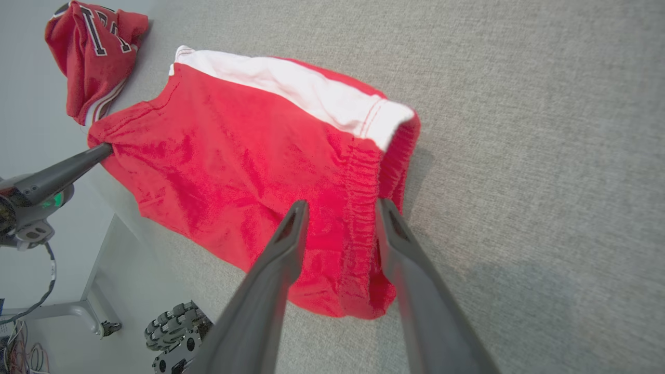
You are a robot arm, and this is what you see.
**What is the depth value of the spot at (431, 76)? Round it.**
About 15 centimetres

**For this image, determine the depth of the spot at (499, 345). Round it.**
About 11 centimetres

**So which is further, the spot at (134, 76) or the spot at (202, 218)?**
The spot at (134, 76)

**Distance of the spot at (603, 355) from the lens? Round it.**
About 9 centimetres

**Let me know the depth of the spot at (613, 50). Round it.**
About 11 centimetres

